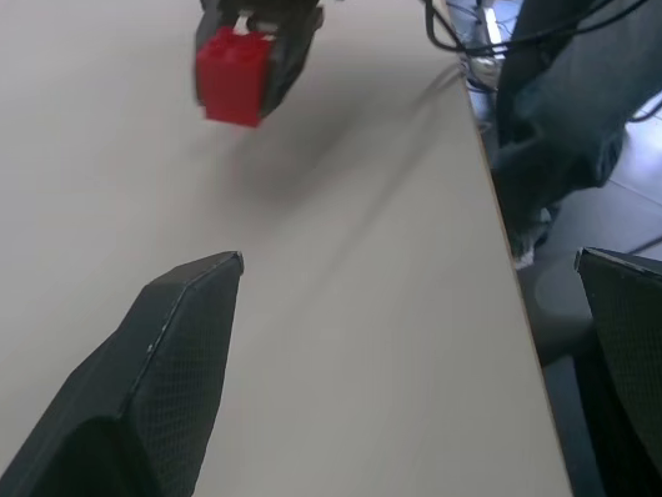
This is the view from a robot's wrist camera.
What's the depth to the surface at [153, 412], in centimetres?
Approximately 6.2 centimeters.

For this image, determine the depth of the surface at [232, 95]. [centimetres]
About 24.0 centimeters.

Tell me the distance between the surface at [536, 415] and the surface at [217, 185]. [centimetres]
About 20.2 centimeters apart.

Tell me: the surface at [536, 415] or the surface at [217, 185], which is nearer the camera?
Going with the surface at [536, 415].

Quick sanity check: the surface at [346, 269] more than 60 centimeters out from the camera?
no

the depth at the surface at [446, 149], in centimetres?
Its depth is about 31.0 centimeters.

